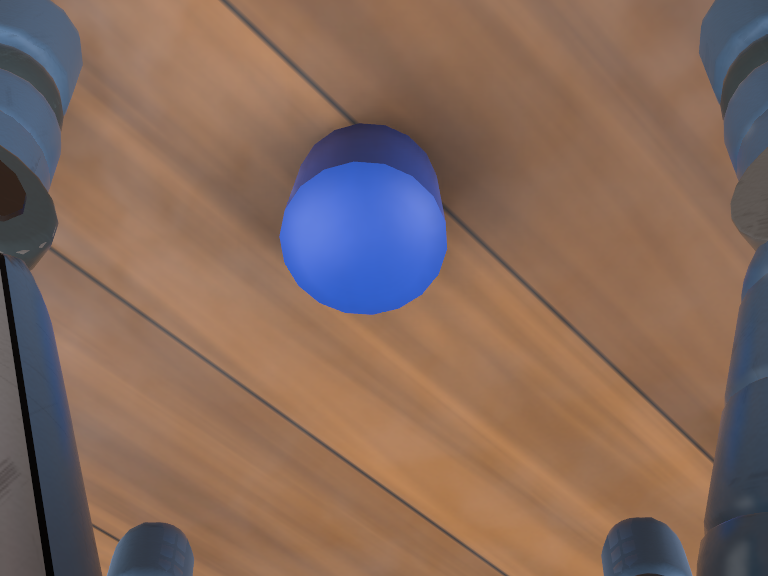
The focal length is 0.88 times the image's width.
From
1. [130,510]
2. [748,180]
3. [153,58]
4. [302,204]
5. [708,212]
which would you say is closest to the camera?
[748,180]

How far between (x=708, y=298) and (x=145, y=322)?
9.20 inches

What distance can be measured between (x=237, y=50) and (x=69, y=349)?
14.9 centimetres

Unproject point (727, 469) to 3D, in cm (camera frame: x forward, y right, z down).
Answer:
(5.9, 3.0, 1.6)

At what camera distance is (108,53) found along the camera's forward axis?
23.5cm

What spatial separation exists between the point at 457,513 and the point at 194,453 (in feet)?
0.430

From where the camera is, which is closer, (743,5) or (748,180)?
(748,180)

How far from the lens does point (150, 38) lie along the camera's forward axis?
0.762ft

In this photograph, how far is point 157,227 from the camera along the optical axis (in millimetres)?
265

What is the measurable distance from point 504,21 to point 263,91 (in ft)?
0.284

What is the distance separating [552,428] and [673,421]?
0.055 m

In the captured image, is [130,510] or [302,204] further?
[130,510]

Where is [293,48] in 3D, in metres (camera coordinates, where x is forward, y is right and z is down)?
(0.234, -0.031, -0.082)

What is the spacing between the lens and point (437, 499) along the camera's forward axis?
0.333m

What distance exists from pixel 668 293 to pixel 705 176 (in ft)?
0.164

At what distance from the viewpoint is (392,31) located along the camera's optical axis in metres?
0.231

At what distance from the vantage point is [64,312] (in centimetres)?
28.4

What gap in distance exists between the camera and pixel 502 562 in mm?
354

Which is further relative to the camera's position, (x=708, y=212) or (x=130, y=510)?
(x=130, y=510)

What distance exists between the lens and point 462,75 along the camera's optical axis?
23.8 centimetres

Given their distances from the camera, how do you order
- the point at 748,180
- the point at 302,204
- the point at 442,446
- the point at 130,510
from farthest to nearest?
the point at 130,510 → the point at 442,446 → the point at 302,204 → the point at 748,180

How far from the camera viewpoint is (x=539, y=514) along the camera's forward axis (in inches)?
13.27

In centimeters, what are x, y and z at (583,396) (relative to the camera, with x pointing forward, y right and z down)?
(30.3, 8.9, 4.8)
